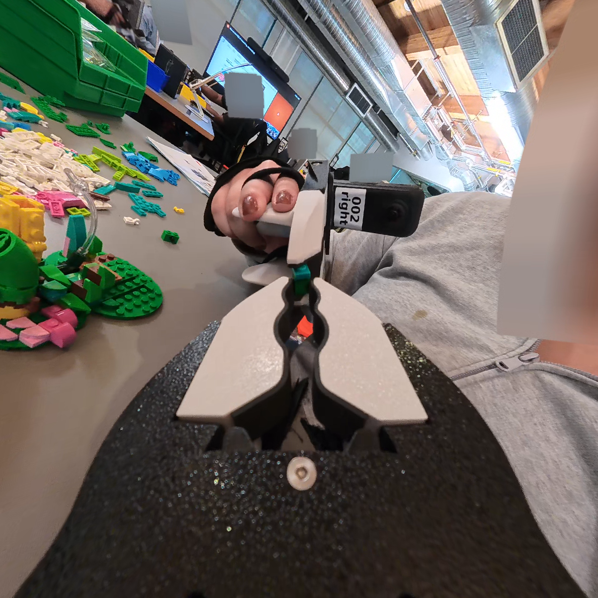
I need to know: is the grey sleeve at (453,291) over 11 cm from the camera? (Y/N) Y
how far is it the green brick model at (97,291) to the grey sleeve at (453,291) I'd say 29.3 cm.
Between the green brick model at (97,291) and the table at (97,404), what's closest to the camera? It's the table.
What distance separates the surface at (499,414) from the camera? Roughly 18.2 cm from the viewpoint.
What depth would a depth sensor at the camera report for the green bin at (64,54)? Roughly 35.6 cm.
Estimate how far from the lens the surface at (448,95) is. The surface at (448,95) sits about 401.7 cm away.
